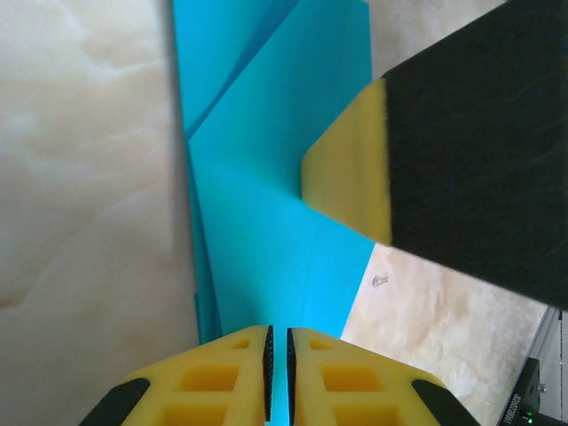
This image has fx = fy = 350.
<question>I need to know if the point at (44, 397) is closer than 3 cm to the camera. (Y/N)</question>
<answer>N</answer>
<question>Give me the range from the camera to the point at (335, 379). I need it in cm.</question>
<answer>Around 7.1 cm.</answer>
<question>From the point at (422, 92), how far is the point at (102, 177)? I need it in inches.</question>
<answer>They're about 2.8 in apart.</answer>
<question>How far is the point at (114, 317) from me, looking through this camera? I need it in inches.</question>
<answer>Looks like 3.2 in.</answer>
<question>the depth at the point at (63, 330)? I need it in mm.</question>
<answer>Maybe 75 mm.</answer>
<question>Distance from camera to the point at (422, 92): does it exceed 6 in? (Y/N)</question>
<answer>N</answer>
